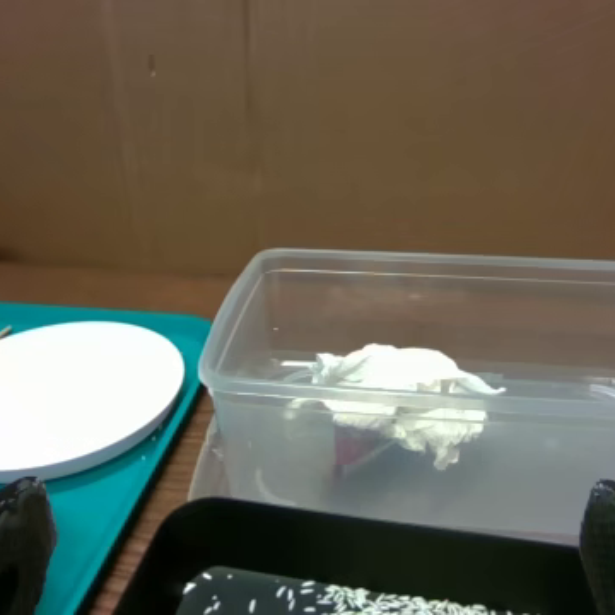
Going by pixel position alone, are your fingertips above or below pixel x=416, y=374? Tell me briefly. In the camera image, the fingertips are below pixel x=416, y=374.
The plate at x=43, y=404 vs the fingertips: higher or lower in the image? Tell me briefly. In the image, the plate at x=43, y=404 appears higher than the fingertips.
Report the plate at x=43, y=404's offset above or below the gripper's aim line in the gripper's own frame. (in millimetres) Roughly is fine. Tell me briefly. Go 166 millimetres down.
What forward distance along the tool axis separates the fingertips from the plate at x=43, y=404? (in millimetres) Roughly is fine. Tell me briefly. That'd be 269 millimetres.
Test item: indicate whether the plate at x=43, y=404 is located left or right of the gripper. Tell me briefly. Hmm, left.
